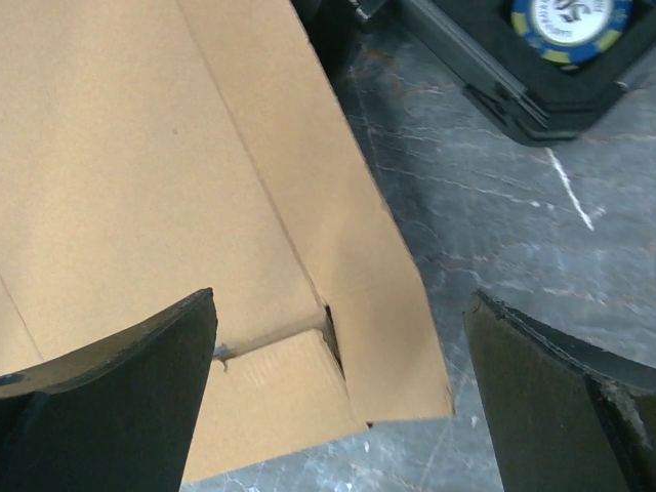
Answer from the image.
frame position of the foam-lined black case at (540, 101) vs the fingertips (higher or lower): higher
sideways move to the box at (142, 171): 10.5 centimeters left
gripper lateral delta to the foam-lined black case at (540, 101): 7.3 centimeters right
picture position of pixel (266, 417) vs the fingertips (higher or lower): lower
